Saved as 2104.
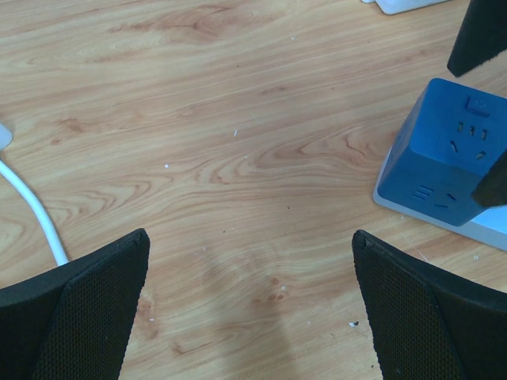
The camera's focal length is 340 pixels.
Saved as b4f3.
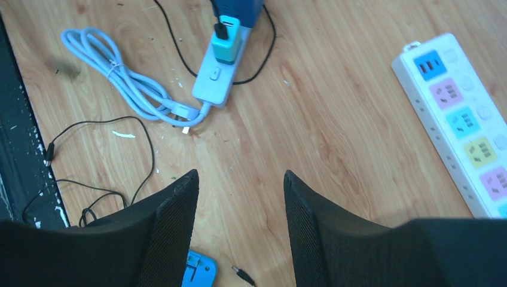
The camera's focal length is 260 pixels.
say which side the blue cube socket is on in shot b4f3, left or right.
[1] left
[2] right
2
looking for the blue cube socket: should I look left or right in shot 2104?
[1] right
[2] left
1
